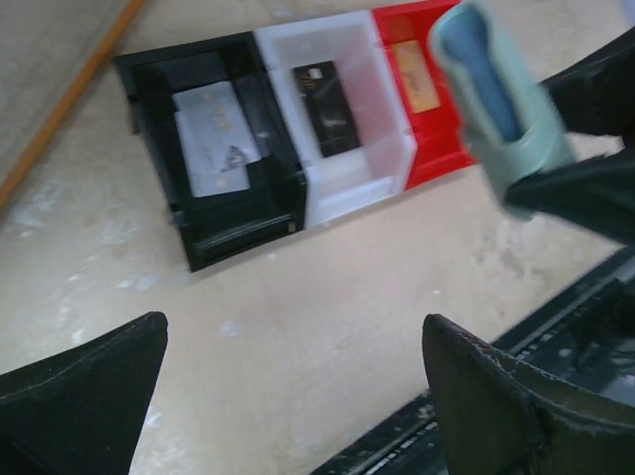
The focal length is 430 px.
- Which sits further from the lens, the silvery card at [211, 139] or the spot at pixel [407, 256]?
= spot at pixel [407, 256]
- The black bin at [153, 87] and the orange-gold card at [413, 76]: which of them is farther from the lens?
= orange-gold card
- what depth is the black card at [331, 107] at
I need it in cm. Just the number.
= 48.1
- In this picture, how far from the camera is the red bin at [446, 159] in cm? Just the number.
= 48.4
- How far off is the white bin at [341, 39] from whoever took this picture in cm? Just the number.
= 43.8
